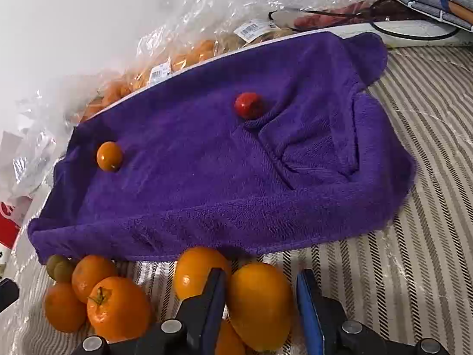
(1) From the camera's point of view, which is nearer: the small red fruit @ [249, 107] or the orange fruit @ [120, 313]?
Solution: the orange fruit
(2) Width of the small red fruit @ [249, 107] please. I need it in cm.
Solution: 2.4 centimetres
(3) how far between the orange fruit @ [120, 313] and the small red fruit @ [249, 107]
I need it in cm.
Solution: 17.6 centimetres
